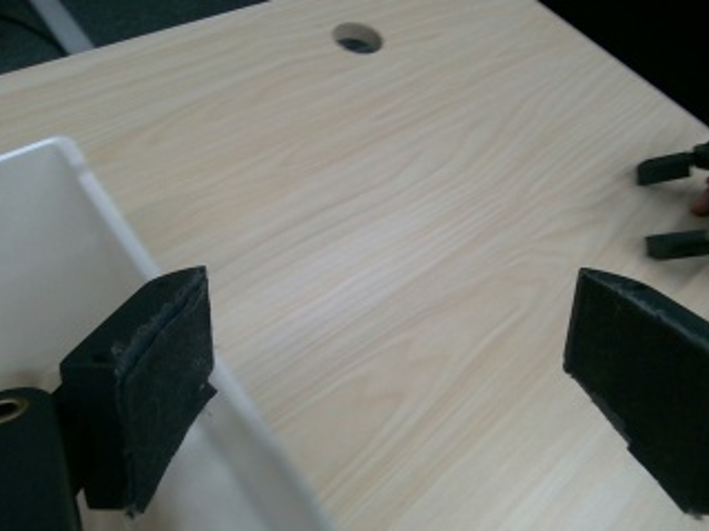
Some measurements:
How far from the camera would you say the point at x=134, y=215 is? About 316 millimetres.
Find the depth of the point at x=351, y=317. About 310 millimetres.
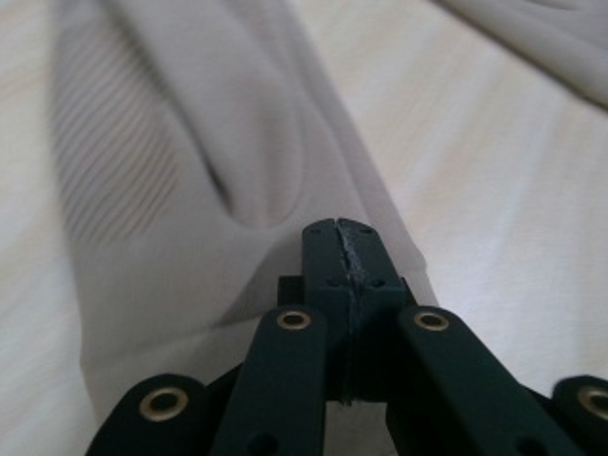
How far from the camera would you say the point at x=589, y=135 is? About 158 millimetres.
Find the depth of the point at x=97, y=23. About 142 millimetres.
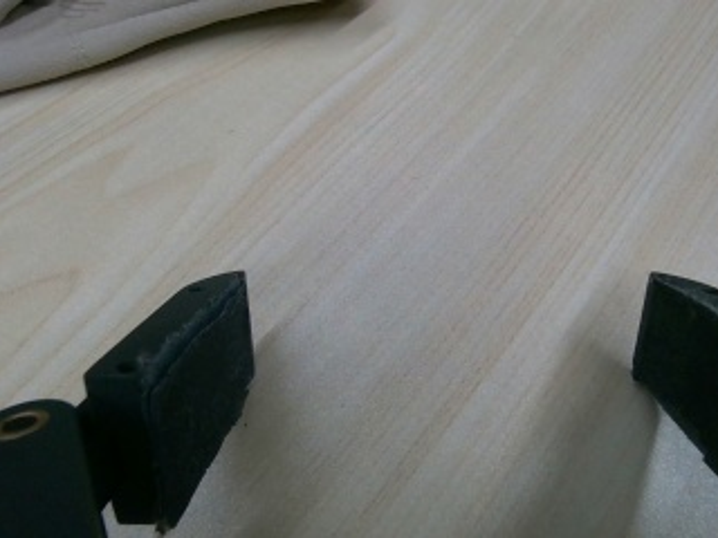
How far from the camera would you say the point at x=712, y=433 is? About 70 millimetres.
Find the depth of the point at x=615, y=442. About 93 millimetres.
